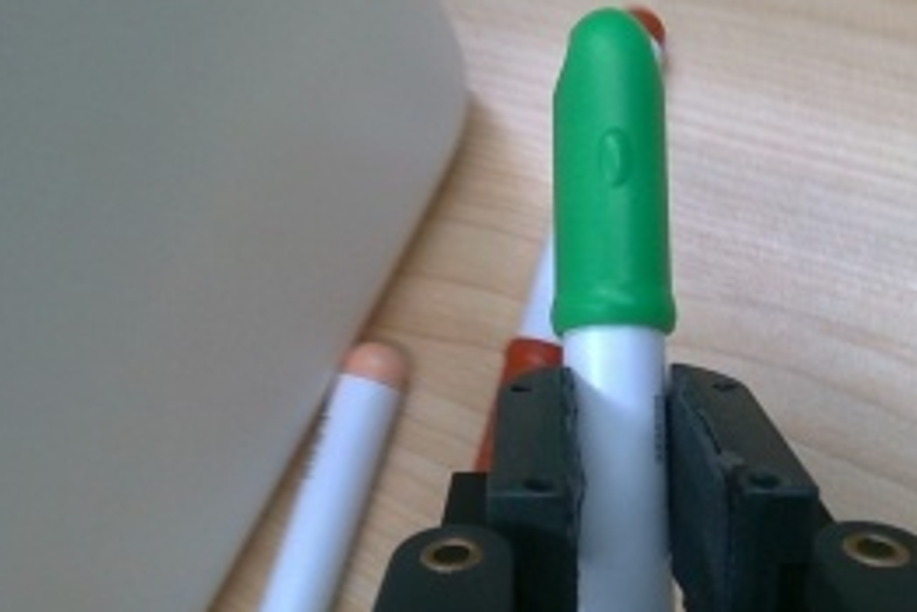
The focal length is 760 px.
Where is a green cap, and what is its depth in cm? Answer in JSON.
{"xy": [610, 278], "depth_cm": 9.0}
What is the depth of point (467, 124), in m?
0.200
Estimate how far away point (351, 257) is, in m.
0.163
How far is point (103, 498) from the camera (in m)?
0.127
